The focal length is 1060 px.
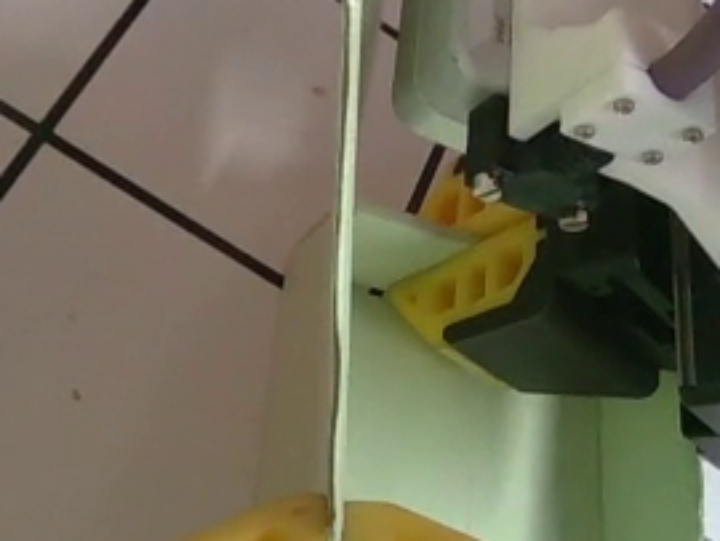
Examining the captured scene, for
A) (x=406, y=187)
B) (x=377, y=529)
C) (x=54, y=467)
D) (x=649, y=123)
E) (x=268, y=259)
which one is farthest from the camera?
(x=406, y=187)

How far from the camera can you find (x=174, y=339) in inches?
10.53

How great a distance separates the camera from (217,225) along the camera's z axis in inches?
11.20

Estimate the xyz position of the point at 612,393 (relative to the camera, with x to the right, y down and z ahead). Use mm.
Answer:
(63, 30, 273)

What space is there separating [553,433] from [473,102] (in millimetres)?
144

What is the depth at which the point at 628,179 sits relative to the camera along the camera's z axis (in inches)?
7.53

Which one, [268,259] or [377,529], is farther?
[268,259]

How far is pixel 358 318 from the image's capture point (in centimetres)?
28.6

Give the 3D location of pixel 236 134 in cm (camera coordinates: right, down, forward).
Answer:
(-3.5, -3.9, 29.7)

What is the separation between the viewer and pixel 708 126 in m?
0.18

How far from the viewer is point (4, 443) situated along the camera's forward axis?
240mm

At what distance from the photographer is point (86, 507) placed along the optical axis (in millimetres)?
243

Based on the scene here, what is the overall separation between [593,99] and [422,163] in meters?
0.15

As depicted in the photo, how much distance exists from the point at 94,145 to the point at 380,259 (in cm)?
8.2

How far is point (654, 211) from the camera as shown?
0.747 feet

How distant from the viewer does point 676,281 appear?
0.730ft

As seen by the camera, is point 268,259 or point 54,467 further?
point 268,259

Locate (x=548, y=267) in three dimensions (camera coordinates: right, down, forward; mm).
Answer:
(42, -1, 238)

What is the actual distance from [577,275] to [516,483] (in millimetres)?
82

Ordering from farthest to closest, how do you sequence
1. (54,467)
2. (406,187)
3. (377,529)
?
(406,187)
(54,467)
(377,529)

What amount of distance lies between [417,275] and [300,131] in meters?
0.06

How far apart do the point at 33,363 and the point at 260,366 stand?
0.189ft

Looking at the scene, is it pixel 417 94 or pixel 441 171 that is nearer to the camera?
pixel 417 94
